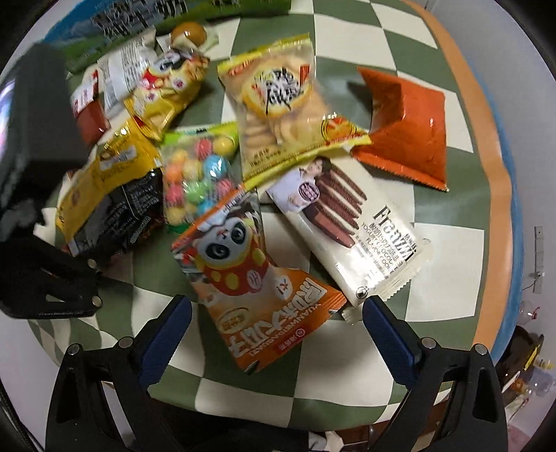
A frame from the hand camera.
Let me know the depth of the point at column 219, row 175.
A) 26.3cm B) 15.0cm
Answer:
B)
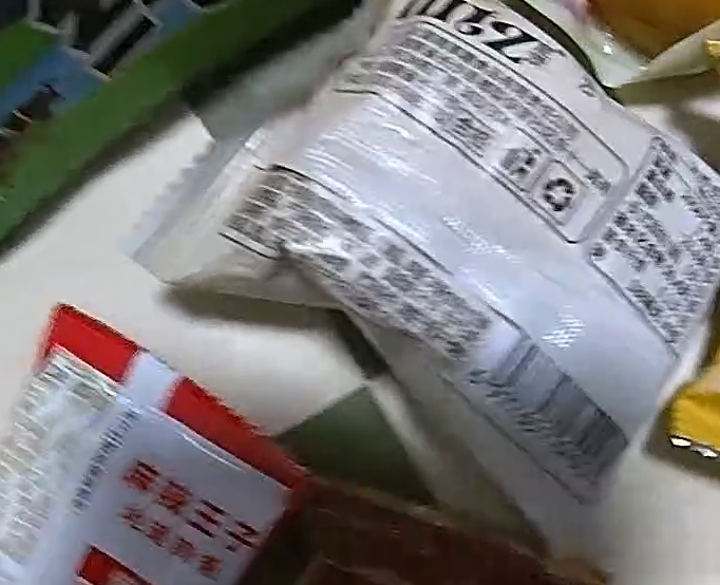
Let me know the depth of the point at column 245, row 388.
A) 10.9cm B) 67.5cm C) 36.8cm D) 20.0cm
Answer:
A)
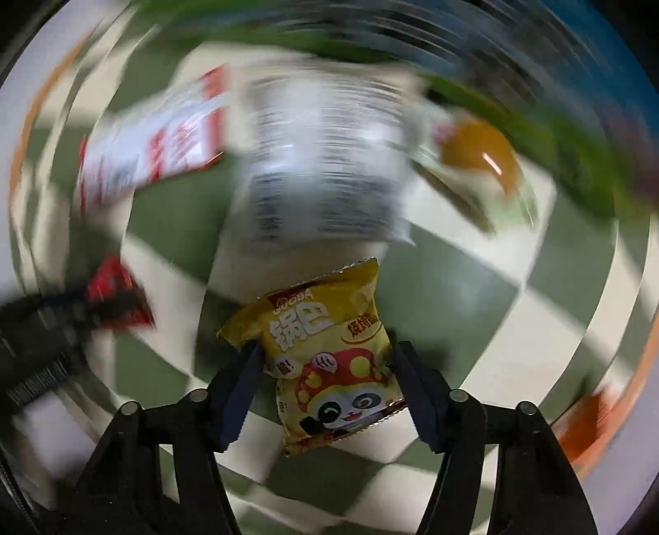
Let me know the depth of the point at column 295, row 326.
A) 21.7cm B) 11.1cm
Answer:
B)
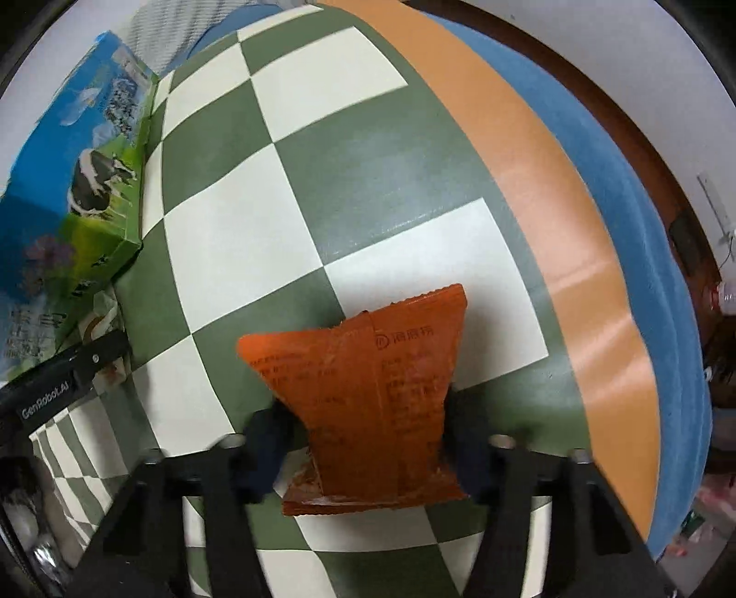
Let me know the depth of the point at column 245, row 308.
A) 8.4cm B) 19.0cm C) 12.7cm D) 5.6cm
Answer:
C)
